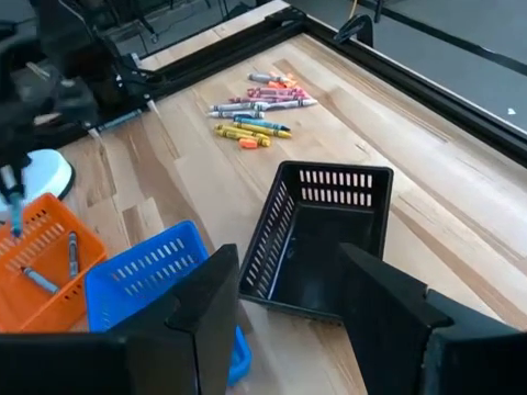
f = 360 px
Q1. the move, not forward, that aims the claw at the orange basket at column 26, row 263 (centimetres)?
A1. It needs 29.5 cm to the left and 17.3 cm down.

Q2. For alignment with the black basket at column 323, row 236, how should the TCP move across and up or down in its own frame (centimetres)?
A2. Aligning the claw with the black basket at column 323, row 236 in the tool frame takes 5.6 cm to the right and 11.1 cm down.

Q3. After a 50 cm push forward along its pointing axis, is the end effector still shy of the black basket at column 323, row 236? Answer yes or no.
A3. no

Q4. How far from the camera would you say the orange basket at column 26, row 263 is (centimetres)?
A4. About 43.2 cm from the camera.

